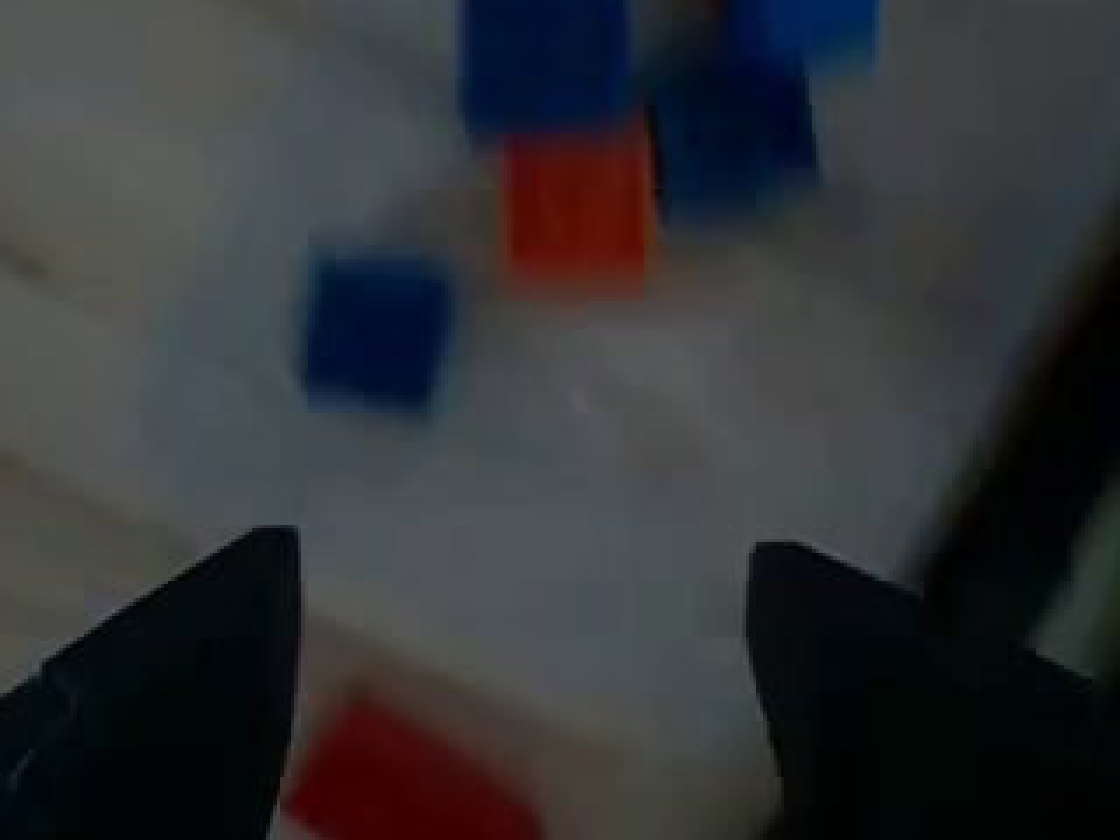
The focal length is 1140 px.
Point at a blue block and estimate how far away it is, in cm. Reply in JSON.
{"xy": [376, 337], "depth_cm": 25.7}
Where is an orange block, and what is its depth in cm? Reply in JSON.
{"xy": [579, 176], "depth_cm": 24.3}
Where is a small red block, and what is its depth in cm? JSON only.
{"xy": [400, 803], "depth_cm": 28.5}
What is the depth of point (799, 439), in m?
0.28
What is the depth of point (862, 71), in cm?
25.8
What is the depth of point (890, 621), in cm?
8.4
